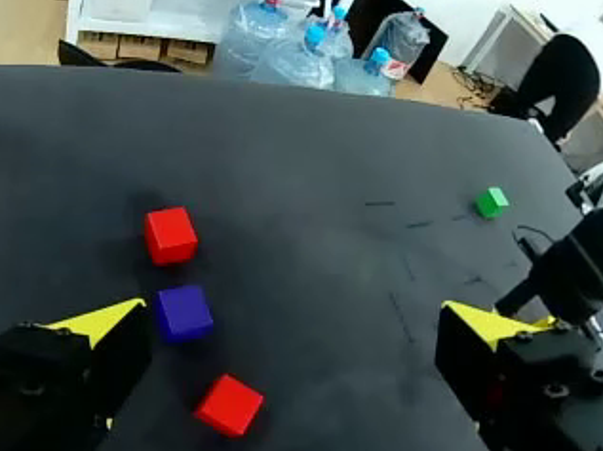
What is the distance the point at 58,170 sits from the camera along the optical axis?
0.941 ft

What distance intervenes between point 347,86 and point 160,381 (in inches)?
50.09

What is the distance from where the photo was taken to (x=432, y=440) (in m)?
0.298

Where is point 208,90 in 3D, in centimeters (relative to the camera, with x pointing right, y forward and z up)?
(-10.4, 41.7, 14.8)

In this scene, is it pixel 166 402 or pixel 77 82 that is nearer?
pixel 166 402

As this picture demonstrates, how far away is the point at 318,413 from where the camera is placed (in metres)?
0.278

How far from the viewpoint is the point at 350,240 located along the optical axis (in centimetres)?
38.5

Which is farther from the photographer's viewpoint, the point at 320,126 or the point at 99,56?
the point at 99,56

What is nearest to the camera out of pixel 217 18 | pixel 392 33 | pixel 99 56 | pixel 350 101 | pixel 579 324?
pixel 579 324

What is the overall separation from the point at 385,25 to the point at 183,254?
80.52 inches

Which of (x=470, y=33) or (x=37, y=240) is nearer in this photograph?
(x=37, y=240)

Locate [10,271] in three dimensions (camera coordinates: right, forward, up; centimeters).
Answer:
(-20.4, 22.9, -4.1)

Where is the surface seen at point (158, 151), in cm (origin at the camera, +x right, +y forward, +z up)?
(-13.0, 34.4, 6.5)

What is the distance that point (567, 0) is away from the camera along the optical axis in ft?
7.553

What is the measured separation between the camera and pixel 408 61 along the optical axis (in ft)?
6.752

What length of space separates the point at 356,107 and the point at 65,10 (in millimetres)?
1693

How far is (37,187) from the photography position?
0.270 metres

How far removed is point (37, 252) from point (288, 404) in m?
0.212

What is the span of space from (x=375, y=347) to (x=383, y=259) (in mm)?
94

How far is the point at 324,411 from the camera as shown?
0.919 feet

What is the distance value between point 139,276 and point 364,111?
37.4 cm

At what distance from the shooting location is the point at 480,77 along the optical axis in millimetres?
2907

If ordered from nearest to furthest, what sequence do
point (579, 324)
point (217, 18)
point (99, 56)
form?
point (579, 324) → point (99, 56) → point (217, 18)
